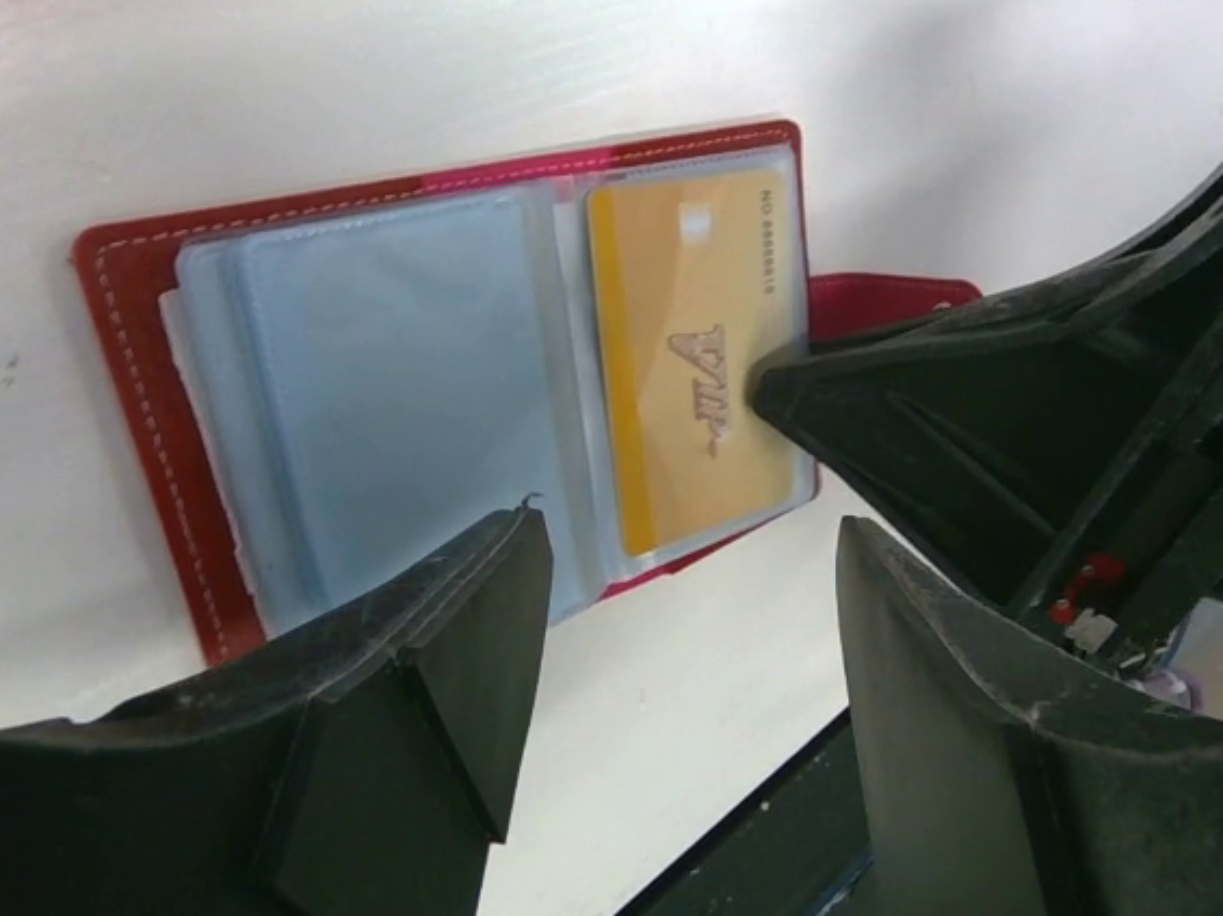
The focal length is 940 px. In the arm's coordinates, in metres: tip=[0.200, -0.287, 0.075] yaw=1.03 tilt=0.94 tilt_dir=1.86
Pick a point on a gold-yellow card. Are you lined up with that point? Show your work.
Gold-yellow card: pixel (695, 254)
Spot straight below the gripper: (501, 453)
Offset right in the picture: about 0.051 m
Offset up in the picture: about 0.038 m
Picture right, in the arm's axes = (cos(yaw), sin(yaw)) = (cos(1.03), sin(1.03)) = (0.515, 0.857)
Picture up, in the arm's axes = (-sin(yaw), cos(yaw)) = (-0.857, 0.515)
Move = offset right * picture right + offset up * picture up = 0.051 * (0.515, 0.857) + 0.038 * (-0.857, 0.515) = (-0.006, 0.063) m
Target = tip + move = (0.200, -0.287) + (-0.006, 0.063) = (0.194, -0.224) m
Length of the move = sqrt((-0.006)^2 + 0.063^2) = 0.063 m
Lined up (within 0.02 m)? 0.063 >= 0.02, so no
